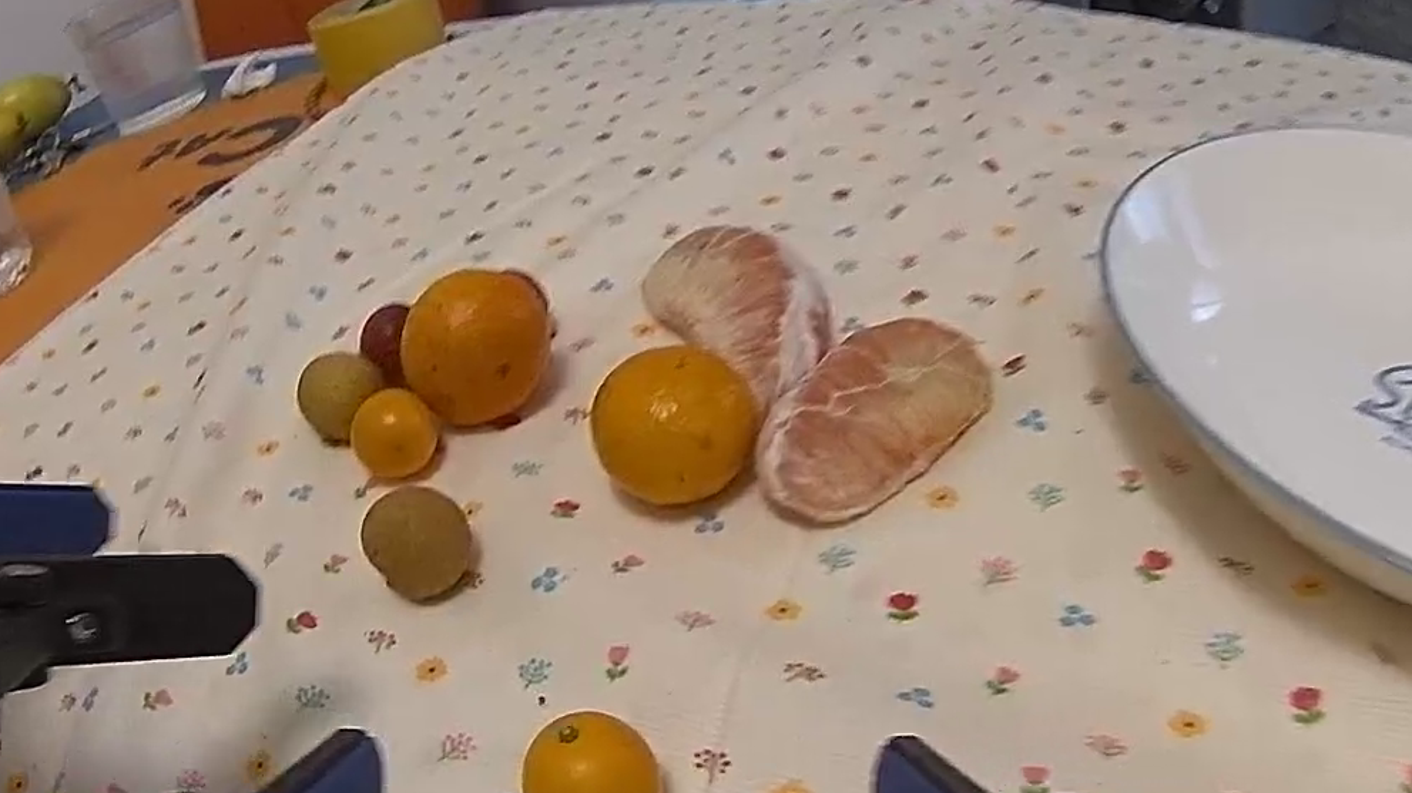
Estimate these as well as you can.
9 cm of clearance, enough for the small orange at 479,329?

Yes

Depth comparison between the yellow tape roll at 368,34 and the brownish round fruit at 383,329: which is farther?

The yellow tape roll

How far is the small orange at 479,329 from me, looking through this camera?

Around 0.281 m

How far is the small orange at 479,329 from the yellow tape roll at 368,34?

Around 0.385 m

